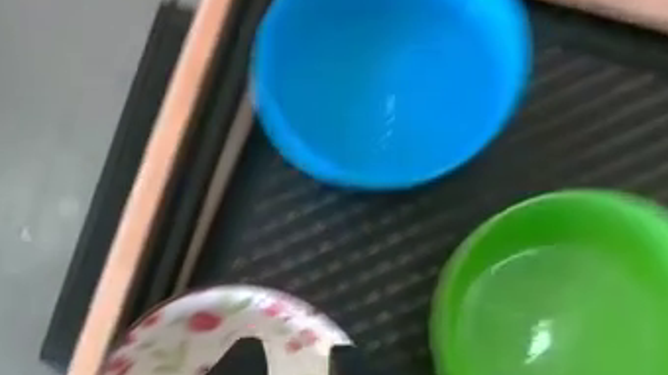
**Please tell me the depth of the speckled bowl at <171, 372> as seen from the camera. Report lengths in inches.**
11.1 inches

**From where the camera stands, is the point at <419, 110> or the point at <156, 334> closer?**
the point at <156, 334>

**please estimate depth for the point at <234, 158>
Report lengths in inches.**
13.6 inches

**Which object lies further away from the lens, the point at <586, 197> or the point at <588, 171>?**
the point at <588, 171>

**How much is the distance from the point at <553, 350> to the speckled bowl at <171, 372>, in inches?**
7.1 inches

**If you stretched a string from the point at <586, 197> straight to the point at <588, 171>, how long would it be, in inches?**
2.2 inches

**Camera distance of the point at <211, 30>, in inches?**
13.9 inches

